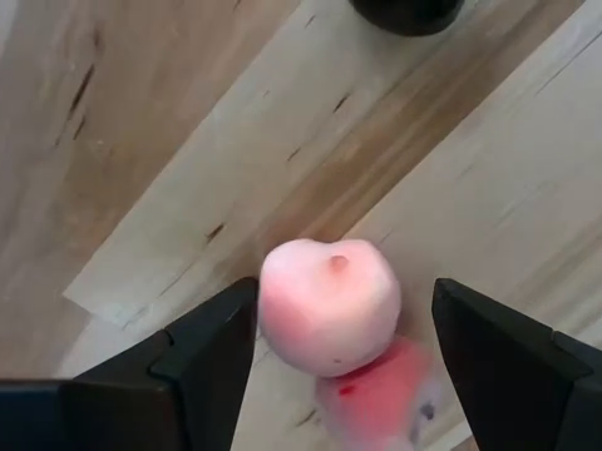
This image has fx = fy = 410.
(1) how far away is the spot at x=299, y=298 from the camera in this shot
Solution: 3.3 inches
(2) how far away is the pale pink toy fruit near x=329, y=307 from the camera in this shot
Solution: 3.3 inches
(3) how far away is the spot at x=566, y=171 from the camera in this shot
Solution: 3.9 inches
